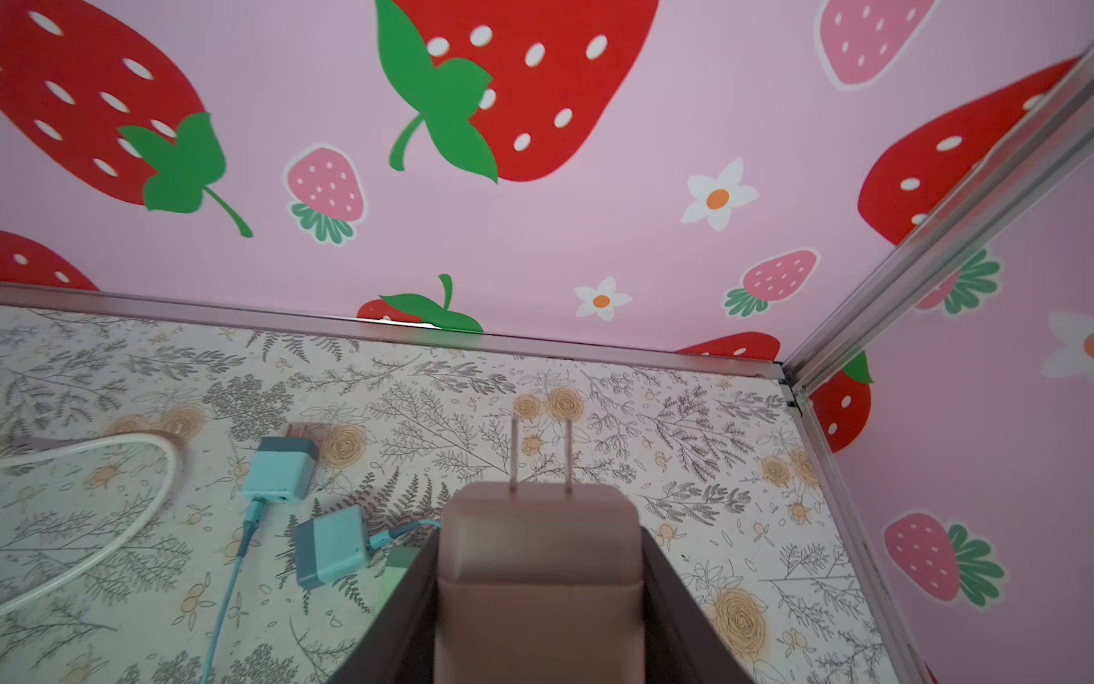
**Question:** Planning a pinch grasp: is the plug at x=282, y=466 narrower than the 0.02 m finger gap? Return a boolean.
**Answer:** False

